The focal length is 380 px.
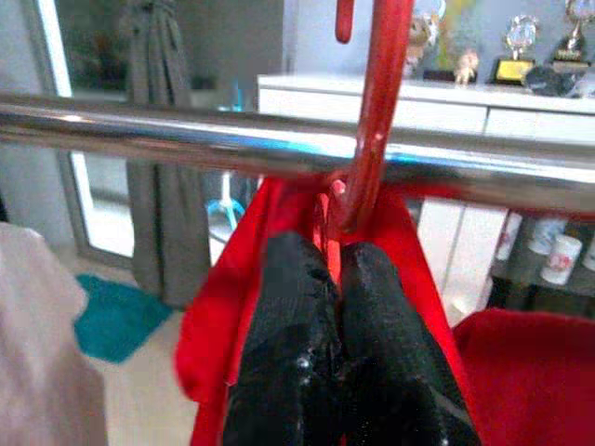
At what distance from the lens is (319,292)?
0.068 meters

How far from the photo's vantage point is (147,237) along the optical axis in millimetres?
1156

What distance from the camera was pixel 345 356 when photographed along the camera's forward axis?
6.5cm

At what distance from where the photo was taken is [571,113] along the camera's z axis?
488mm

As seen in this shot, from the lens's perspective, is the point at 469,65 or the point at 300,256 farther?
the point at 469,65

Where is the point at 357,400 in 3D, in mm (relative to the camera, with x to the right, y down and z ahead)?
(10, 29, 60)

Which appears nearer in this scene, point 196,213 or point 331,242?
point 331,242

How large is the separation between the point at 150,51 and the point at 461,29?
0.826 m

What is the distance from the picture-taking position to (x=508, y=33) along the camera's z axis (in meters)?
0.888

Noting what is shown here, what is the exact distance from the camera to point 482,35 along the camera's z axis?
0.918 meters

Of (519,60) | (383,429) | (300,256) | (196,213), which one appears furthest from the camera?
(196,213)

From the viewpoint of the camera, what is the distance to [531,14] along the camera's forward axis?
2.886ft

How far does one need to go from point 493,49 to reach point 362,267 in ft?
3.469

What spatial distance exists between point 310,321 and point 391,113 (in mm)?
40

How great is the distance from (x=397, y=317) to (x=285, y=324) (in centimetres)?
2.0

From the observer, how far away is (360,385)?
0.199 feet

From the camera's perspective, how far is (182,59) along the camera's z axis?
1.085 m

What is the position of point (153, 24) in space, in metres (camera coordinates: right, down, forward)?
(-0.395, -0.537, 1.026)

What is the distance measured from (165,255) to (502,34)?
3.670 ft

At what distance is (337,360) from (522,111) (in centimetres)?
56.1

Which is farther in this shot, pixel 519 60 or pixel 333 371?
pixel 519 60

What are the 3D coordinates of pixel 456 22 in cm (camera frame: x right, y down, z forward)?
(39.9, -49.0, 92.7)

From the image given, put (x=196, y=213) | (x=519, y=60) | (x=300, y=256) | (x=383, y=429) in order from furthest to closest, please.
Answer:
(x=196, y=213) → (x=519, y=60) → (x=300, y=256) → (x=383, y=429)
